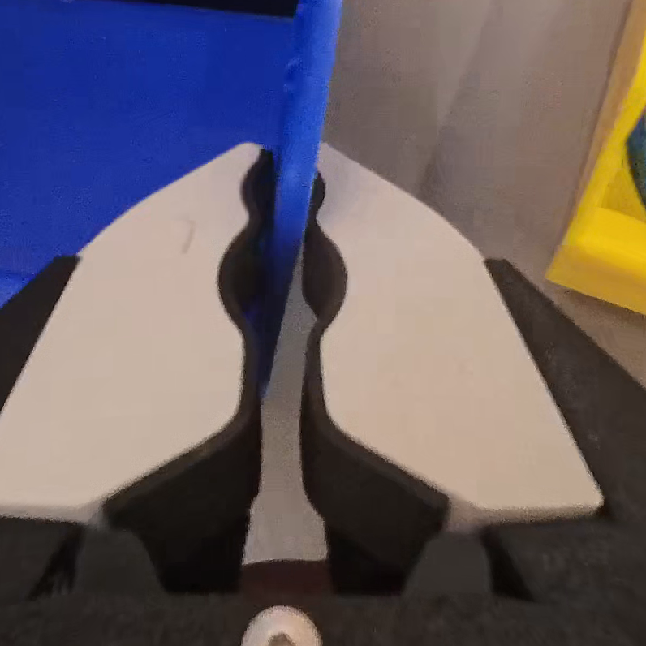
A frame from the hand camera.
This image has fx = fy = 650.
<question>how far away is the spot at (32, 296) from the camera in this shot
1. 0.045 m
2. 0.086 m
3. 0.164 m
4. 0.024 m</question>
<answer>2</answer>
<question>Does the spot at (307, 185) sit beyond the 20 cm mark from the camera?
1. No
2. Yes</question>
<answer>1</answer>
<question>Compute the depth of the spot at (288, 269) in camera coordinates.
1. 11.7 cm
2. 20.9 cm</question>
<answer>1</answer>
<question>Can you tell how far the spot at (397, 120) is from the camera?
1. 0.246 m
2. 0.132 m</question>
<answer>1</answer>
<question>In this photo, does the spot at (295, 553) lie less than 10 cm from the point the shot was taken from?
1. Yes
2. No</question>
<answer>2</answer>
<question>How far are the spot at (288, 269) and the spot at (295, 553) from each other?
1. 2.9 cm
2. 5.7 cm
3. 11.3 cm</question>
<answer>3</answer>
